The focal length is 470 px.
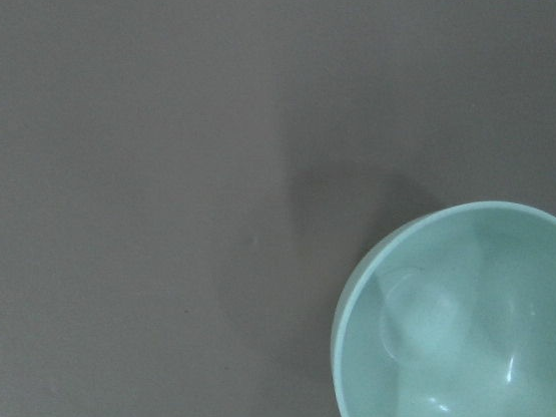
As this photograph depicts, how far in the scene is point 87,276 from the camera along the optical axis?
225 millimetres

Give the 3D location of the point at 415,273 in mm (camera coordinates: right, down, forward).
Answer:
(72, 34, 246)

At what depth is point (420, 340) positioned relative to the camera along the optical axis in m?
0.249

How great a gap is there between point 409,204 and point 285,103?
0.279 ft

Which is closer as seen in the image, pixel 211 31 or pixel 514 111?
pixel 211 31

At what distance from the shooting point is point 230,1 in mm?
231

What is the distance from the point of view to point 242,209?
236mm

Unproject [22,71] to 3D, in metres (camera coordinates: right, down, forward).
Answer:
(-0.120, -0.064, 0.216)

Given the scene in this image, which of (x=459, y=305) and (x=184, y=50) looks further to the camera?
(x=459, y=305)

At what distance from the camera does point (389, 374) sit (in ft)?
0.802

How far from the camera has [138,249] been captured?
0.229 meters

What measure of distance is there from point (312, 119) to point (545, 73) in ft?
0.439

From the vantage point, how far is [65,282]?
0.224m

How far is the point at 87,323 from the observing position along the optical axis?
0.743 feet

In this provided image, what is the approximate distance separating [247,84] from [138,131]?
0.059 metres

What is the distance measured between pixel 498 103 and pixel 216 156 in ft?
0.508

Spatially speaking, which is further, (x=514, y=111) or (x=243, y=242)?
(x=514, y=111)

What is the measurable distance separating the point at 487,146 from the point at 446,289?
80 mm

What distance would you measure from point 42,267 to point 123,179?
0.057m

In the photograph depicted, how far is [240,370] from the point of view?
240 mm

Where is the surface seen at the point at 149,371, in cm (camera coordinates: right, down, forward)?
(-6.5, 8.2, 23.2)
